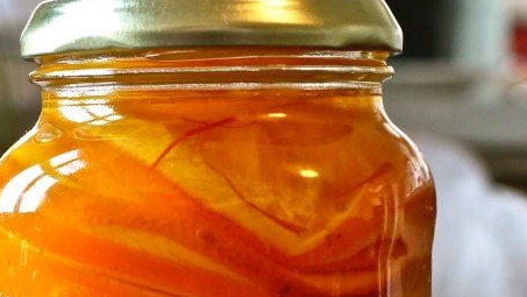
The distance between the lens and the spot at (190, 101) is 0.46 m.
The distance from the camera to the jar neck is 0.46 m.
The gold metal lid at (209, 22) appears at a camera distance of 0.45 m.
The spot at (175, 71) is at a depth of 0.46 m.
From where the picture was taken, the spot at (79, 209) is about 0.47 m away.
The image puts the spot at (329, 4) at a depth of 0.46 m.
